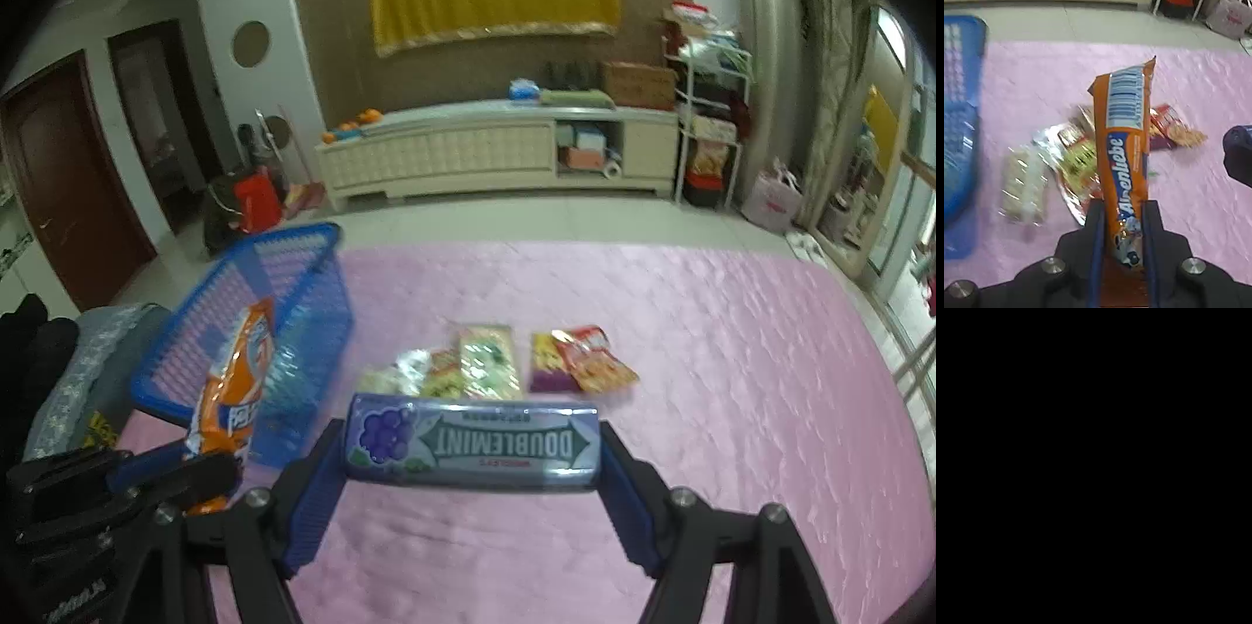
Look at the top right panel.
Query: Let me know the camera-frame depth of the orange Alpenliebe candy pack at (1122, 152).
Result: 0.117 m.
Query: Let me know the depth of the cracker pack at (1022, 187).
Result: 0.301 m.
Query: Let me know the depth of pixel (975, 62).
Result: 0.247 m.
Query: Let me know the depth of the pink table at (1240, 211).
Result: 0.346 m.
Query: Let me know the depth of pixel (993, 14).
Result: 1.332 m.
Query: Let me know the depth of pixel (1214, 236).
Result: 0.318 m.
